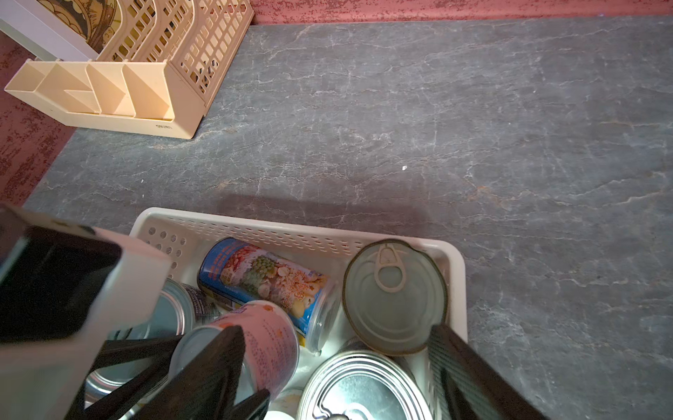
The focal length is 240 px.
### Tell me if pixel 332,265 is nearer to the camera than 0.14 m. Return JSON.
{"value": false}

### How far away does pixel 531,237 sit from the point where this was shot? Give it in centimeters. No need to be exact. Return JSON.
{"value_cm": 26}

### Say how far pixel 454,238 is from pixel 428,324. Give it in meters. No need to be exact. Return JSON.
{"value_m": 0.15}

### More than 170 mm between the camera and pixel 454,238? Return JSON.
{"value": true}

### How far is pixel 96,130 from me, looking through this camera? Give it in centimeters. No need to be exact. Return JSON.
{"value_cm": 47}

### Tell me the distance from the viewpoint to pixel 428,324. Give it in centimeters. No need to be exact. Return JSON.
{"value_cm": 16}

